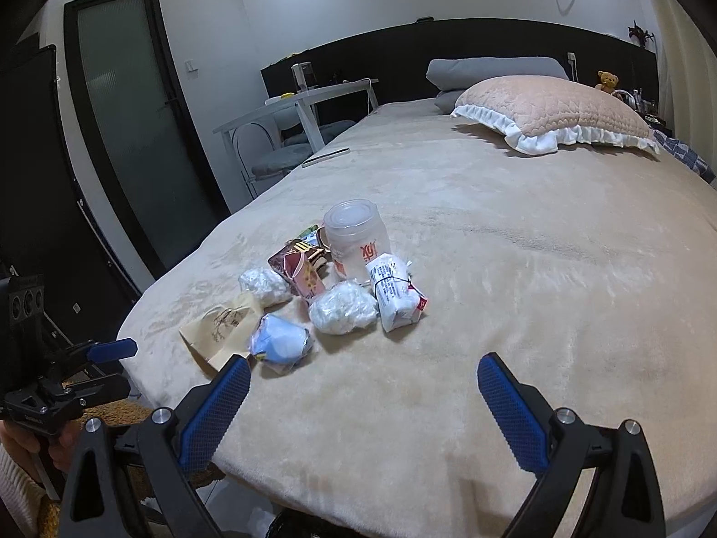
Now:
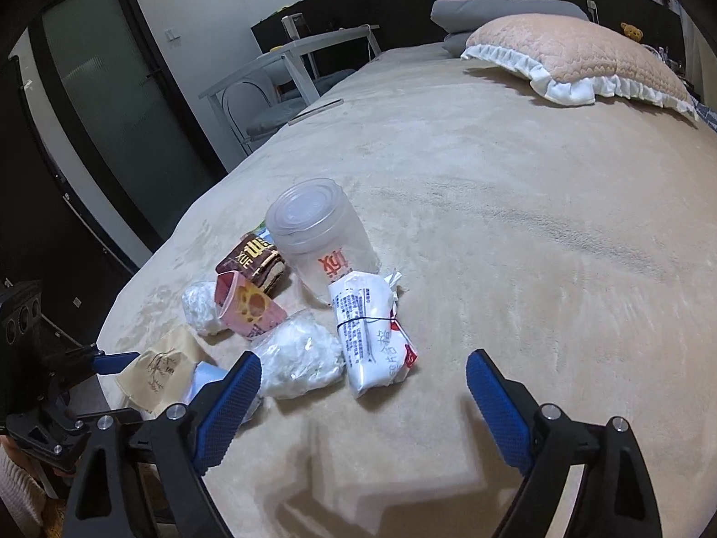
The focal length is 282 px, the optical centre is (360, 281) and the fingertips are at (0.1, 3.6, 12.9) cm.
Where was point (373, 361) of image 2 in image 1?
[401, 298]
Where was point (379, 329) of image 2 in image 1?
[402, 286]
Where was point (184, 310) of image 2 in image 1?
[241, 288]
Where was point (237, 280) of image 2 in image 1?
[304, 257]
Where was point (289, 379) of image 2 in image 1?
[344, 315]
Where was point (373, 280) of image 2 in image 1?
[396, 259]
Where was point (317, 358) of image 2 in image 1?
[362, 303]
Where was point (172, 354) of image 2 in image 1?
[241, 309]
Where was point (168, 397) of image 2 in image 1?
[227, 348]
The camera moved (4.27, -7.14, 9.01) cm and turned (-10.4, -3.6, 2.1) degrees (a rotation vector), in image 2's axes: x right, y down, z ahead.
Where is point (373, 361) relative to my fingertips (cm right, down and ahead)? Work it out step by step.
Same point in image 1: (401, 298)
Lens distortion: small
With the camera's turn undone = (401, 298) rotated by (10.4, 3.6, -2.1) degrees = (419, 245)
Disparity in y = 245 - 361 = -116 px
Pixels from centre = 245 - 281 = -36 px
Depth = (focal length · move down - pixels from centre · move ahead) / disparity = (282 · (-7.14) - (-36) · 9.01) / (-116) = (-2013.48 - (-324.36)) / (-116) = -1689.12 / (-116) = 14.6 cm
Right of the camera ≈ 0.6 cm
Down from the camera ≈ 4.3 cm
Offset = (right, down, depth) - fingertips = (0.6, 4.3, 14.6) - (0.1, 3.6, 12.9) = (0.5, 0.7, 1.7) cm
Would the fingertips close on that exact spot? maybe
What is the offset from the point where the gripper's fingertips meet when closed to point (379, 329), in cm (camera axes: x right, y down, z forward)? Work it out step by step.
Same point in image 1: (402, 286)
Lens distortion: small
With the camera's turn undone = (402, 286) rotated by (10.4, 3.6, -2.1) degrees = (420, 232)
Disparity in y = 232 - 329 = -97 px
Pixels from centre = 232 - 281 = -49 px
Depth = (focal length · move down - pixels from centre · move ahead) / disparity = (282 · (-7.14) - (-49) · 9.01) / (-97) = (-2013.48 - (-441.49)) / (-97) = -1571.99 / (-97) = 16.2 cm
Right of the camera = (x - centre x) · depth / focal length = (379 - 360) · 16.2 / 282 = 1.1 cm
Down from the camera = (y - centre y) · depth / focal length = (329 - 281) · 16.2 / 282 = 2.8 cm
Offset = (right, down, depth) - fingertips = (1.1, 2.8, 16.2) - (0.1, 3.6, 12.9) = (1.0, -0.8, 3.3) cm
Would the fingertips close on that exact spot? no
